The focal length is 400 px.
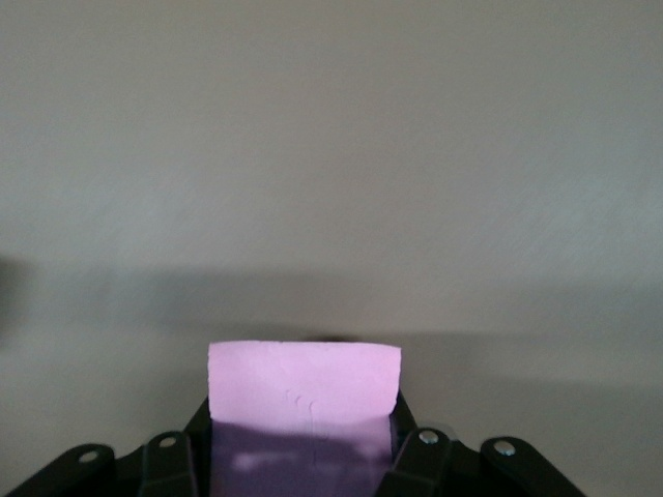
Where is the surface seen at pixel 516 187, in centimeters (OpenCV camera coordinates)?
(9.6, -3.3, 21.1)

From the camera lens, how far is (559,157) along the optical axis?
0.682 ft

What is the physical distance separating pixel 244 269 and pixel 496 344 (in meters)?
0.144

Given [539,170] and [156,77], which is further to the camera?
[156,77]

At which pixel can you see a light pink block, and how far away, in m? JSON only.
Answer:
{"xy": [303, 398], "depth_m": 0.129}

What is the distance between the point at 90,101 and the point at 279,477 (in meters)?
0.245

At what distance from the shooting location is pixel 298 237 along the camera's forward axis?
0.744ft

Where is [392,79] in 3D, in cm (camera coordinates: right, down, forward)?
(3.2, -9.5, 22.1)

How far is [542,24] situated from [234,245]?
20.6cm

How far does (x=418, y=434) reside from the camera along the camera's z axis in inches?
4.46

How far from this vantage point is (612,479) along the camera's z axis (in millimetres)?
201

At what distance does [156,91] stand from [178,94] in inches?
0.57

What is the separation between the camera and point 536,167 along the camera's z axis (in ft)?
0.688

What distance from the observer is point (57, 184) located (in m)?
0.249

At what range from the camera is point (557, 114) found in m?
0.209

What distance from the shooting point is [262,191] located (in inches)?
9.07
